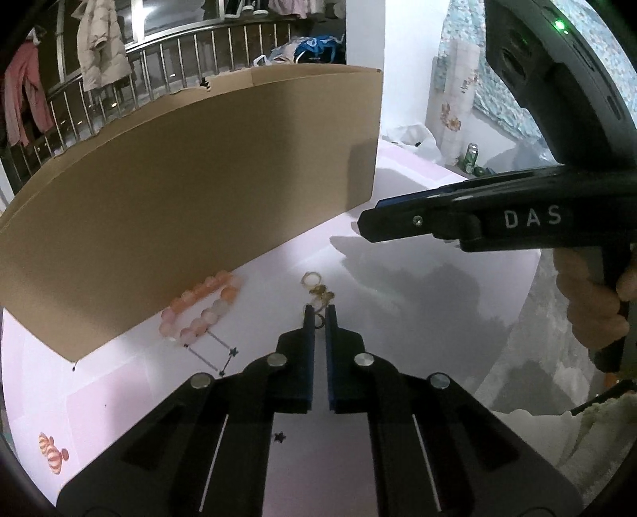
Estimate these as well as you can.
Kindly provide the distance between the open cardboard box at (179, 207) and the pink tablecloth at (398, 302). Answer: 129 mm
In this picture, how far from the camera is the spot at pixel (243, 224)? Answer: 139 mm
How much more remote from the camera is the pink tablecloth at (398, 302) than the open cardboard box at (179, 207)? Answer: 28 mm
which of the spot at pixel (372, 312) and the spot at pixel (441, 105) does the camera see from farther away Answer: the spot at pixel (441, 105)
Please give distance of the spot at pixel (258, 204) from the spot at pixel (467, 358). Answer: 146 mm
the depth at the spot at pixel (210, 94)? Answer: 232 mm
